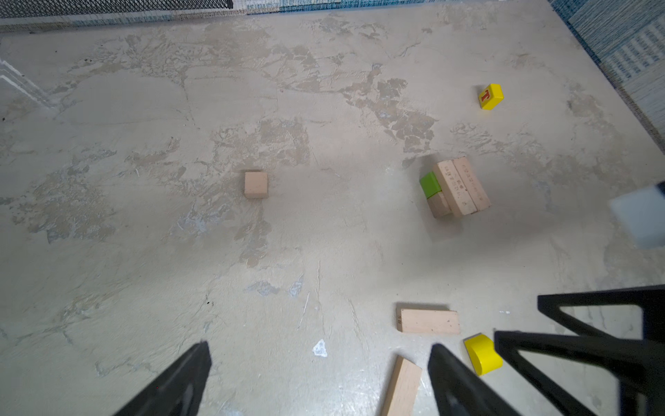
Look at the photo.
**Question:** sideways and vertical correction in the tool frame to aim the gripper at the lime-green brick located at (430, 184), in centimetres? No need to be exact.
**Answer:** right by 17 centimetres / down by 5 centimetres

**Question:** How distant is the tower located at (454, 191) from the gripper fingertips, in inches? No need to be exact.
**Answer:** 12 inches

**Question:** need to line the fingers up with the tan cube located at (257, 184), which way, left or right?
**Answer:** left

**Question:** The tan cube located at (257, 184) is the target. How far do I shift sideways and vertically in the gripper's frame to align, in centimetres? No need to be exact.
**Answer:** left by 8 centimetres / down by 3 centimetres

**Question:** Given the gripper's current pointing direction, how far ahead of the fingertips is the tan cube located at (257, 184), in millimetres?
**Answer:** 227 millimetres

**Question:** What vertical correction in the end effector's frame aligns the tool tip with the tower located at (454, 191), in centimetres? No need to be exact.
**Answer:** down by 4 centimetres

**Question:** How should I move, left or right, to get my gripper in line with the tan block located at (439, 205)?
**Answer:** right

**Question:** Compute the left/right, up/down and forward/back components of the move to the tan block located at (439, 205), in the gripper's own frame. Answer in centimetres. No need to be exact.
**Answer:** right by 18 centimetres / down by 7 centimetres / forward by 23 centimetres

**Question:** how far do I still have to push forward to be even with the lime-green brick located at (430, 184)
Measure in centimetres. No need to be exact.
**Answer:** 25 centimetres

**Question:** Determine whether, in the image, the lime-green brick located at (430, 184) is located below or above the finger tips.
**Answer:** above

